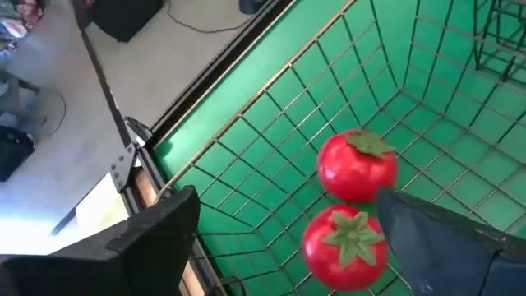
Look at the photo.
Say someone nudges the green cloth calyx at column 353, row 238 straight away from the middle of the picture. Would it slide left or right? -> right
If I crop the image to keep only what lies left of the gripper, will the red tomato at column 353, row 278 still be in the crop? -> no
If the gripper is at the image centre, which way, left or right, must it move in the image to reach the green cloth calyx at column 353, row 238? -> right
